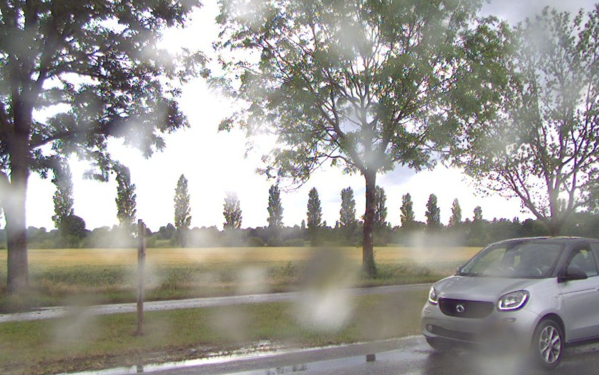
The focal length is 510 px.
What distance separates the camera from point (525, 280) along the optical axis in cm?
678

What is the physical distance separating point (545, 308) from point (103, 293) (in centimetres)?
1079

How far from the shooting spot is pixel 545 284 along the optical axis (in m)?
6.56

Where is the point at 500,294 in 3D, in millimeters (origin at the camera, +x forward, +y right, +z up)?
(6813, 2587, -1342)

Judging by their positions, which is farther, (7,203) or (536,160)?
(536,160)

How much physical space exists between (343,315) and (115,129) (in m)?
8.14

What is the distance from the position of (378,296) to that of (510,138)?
59.3 ft

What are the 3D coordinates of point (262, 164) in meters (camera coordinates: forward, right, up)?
(24.12, -1.79, 1.03)

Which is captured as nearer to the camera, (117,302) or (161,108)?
(117,302)

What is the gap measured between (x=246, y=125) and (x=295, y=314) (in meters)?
11.1

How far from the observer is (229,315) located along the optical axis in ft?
32.5

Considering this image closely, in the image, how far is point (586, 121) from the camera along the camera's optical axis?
90.9ft

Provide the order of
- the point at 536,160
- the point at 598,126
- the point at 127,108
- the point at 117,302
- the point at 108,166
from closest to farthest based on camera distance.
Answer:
the point at 117,302 → the point at 127,108 → the point at 108,166 → the point at 598,126 → the point at 536,160

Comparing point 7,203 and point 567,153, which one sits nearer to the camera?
point 7,203

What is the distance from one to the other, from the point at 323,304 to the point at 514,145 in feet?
61.5

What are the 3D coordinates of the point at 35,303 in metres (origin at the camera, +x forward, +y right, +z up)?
(11.62, -6.39, -2.69)

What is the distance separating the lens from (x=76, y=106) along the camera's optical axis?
15433mm

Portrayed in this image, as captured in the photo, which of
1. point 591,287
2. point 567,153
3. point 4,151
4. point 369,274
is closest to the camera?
point 591,287

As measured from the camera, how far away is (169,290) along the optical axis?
1435 centimetres

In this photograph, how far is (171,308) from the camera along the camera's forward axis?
33.6ft

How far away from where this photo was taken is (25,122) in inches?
511

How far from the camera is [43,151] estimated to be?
13.9m

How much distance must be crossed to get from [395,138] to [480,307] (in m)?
8.70
